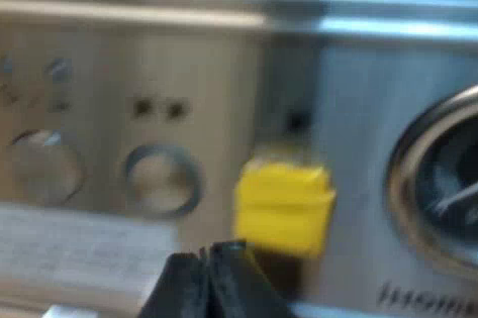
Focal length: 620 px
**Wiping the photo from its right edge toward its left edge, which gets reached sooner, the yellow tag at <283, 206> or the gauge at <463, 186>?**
the gauge

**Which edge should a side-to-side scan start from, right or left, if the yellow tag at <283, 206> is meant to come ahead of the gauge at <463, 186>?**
left

